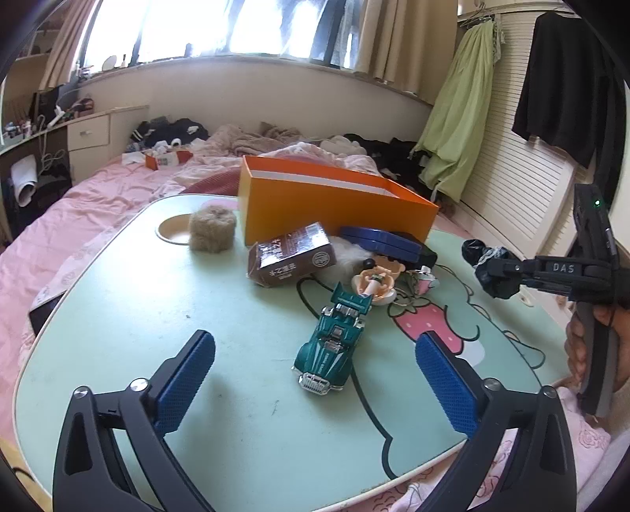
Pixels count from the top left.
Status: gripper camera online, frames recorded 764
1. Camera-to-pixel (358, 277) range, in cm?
Pixel (358, 277) sits about 18.8 centimeters away.
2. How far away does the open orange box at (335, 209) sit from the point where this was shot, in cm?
23.4 centimeters or so.
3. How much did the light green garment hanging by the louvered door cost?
The photo can't tell us what the garment cost.
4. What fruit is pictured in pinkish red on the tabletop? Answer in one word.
Strawberry
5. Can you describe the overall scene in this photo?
A gripper with two blue-padded jaws reaches toward a low table holding a mix of small objects and an open box. Another handheld device is visible at the right, held by a person. Behind the table are rumpled pink bedding, a bright window with curtains, and clothes hanging by a louvered door.
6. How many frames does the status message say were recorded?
764 frames
